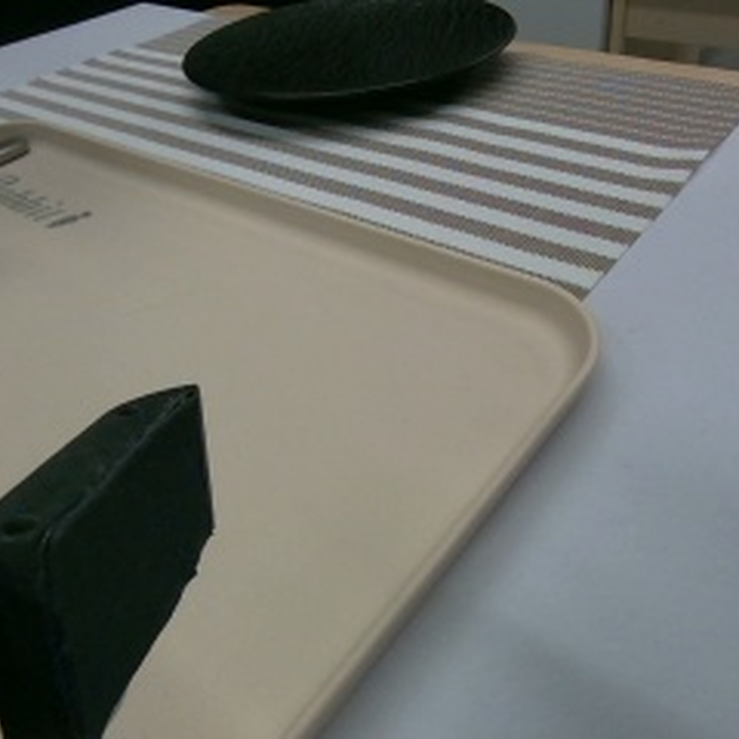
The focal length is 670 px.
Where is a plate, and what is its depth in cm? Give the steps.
Location: (327, 50)
Edge pixels: (185, 59), (508, 40)
Size in pixels = sqrt((508 - 185)**2 + (59 - 40)**2) = 324 px
Physical size ~ 20.0 cm
Depth = focal length * physical size / size in pixels = 670 * 20.0 / 324 = 41.4 cm
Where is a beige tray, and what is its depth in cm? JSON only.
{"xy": [386, 361], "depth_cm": 21.8}
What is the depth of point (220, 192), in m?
0.304
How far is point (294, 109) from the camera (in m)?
0.393
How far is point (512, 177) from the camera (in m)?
0.310
